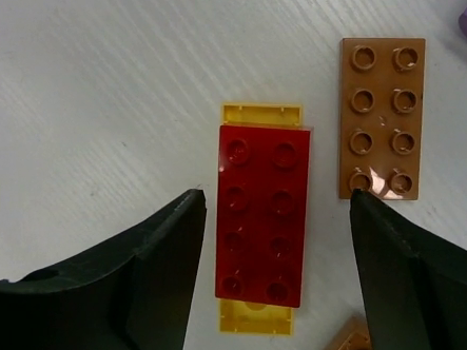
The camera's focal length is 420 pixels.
Along the approach vector, what's the offset from the TCP to the red lego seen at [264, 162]? No need to be exact. Answer: About 7 mm
If I wanted my jaws lined up with the red lego, how far would I slide sideways? No need to be exact. Answer: 4 mm left
